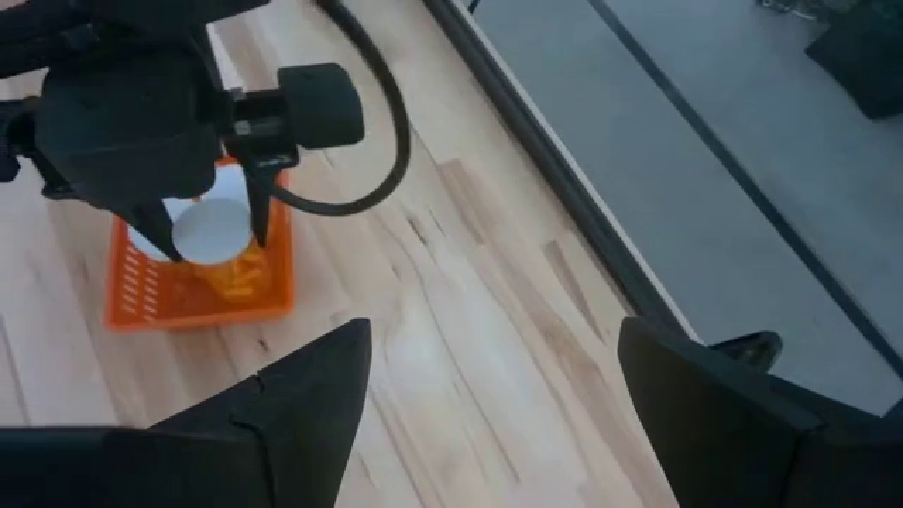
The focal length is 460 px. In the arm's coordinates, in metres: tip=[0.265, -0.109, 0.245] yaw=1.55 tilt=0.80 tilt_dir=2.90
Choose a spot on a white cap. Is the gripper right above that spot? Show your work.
White cap: at (213, 230)
Spot straight below the gripper: (391, 418)
Offset right in the image ≈ -0.121 m
Offset up in the image ≈ 0.097 m
Image right, in the arm's axes = (cos(yaw), sin(yaw)) = (cos(1.55), sin(1.55)) = (0.021, 1.000)
Image up, in the arm's axes = (-sin(yaw), cos(yaw)) = (-1.000, 0.021)
Move = offset right × image right + offset up × image up = -0.121 × (0.021, 1.000) + 0.097 × (-1.000, 0.021) = (-0.100, -0.119) m
Goal = tip + move = (0.265, -0.109) + (-0.100, -0.119) = (0.165, -0.228) m
Length of the move = √((-0.100)² + (-0.119)²) = 0.155 m
Lined up (within 0.02 m)? 0.155 ≥ 0.02, so no
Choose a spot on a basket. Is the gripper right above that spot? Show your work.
Basket: at (148, 288)
Spot straight below the gripper: (391, 418)
Offset right in the image ≈ -0.178 m
Offset up in the image ≈ 0.081 m
Image right, in the arm's axes = (cos(yaw), sin(yaw)) = (cos(1.55), sin(1.55)) = (0.021, 1.000)
Image up, in the arm's axes = (-sin(yaw), cos(yaw)) = (-1.000, 0.021)
Move = offset right × image right + offset up × image up = -0.178 × (0.021, 1.000) + 0.081 × (-1.000, 0.021) = (-0.085, -0.176) m
Goal = tip + move = (0.265, -0.109) + (-0.085, -0.176) = (0.180, -0.285) m
Length of the move = √((-0.085)² + (-0.176)²) = 0.195 m
Lined up (within 0.02 m)? 0.195 ≥ 0.02, so no
